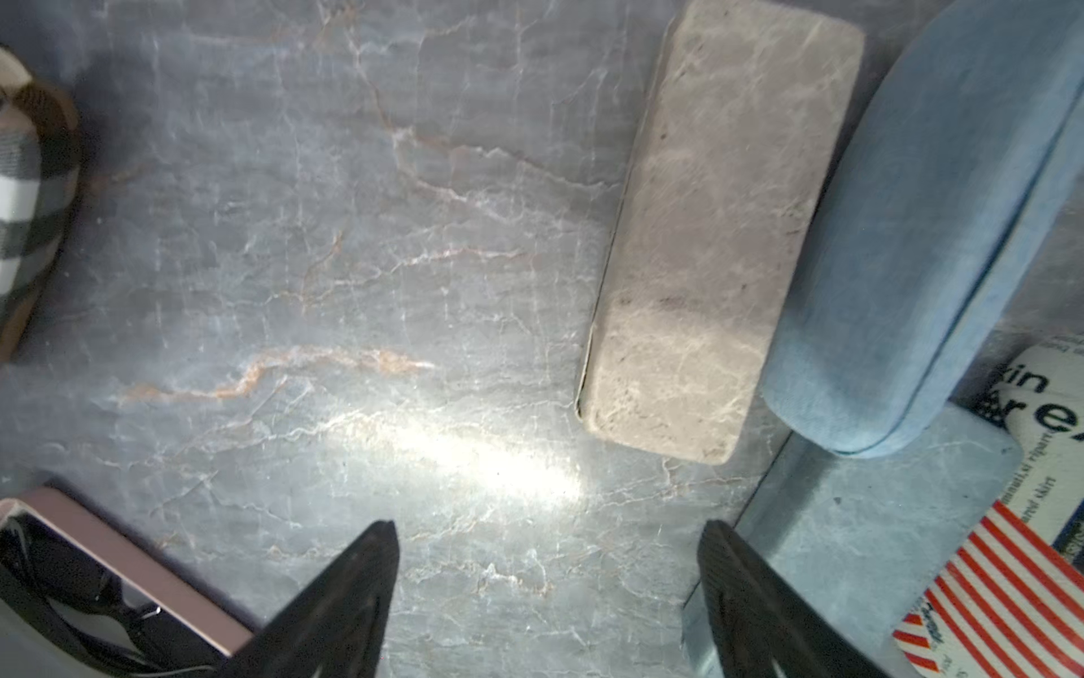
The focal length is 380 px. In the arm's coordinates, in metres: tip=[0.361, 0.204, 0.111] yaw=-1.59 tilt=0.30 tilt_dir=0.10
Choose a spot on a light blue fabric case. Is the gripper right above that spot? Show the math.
Light blue fabric case: pixel (950, 187)
Spot straight below the gripper: (553, 401)
Gap right in the image: about 0.131 m
Gap up in the image: about 0.090 m
Image right, in the arm's axes = (cos(yaw), sin(yaw)) = (cos(-1.59), sin(-1.59)) = (-0.019, -1.000)
Image up, in the arm's axes = (-sin(yaw), cos(yaw)) = (1.000, -0.019)
Move = gap right * image right + gap up * image up = 0.131 * (-0.019, -1.000) + 0.090 * (1.000, -0.019) = (0.088, -0.133) m
Target = tip + move = (0.361, 0.204) + (0.088, -0.133) = (0.449, 0.071) m
Length of the move = sqrt(0.088^2 + (-0.133)^2) = 0.159 m
Lined up (within 0.02 m)? 0.159 >= 0.02, so no
